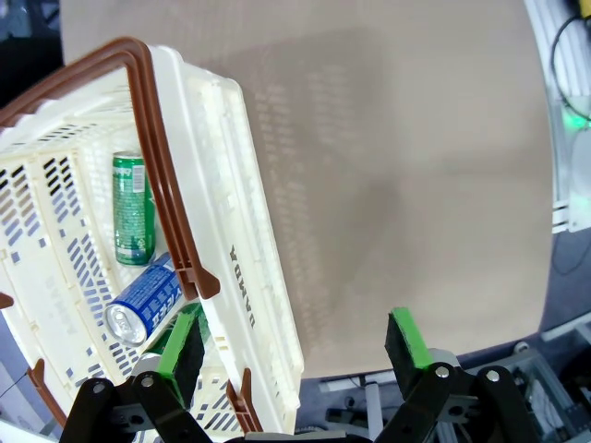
**Question:** If you measured from the camera, how much farther would the spot at pixel x=93, y=343 be than the blue can at x=143, y=305? Use mm. Return JSON.
**Answer:** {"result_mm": 58}

